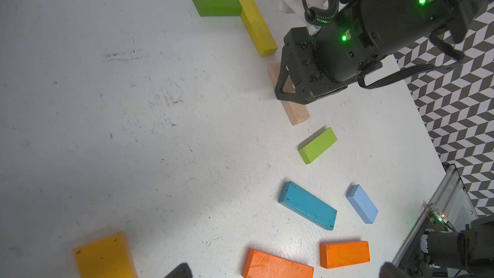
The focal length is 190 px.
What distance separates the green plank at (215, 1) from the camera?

256 mm

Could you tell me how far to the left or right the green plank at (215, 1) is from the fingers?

81 mm to the left

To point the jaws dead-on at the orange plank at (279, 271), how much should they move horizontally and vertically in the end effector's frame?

4 mm to the right, 123 mm down

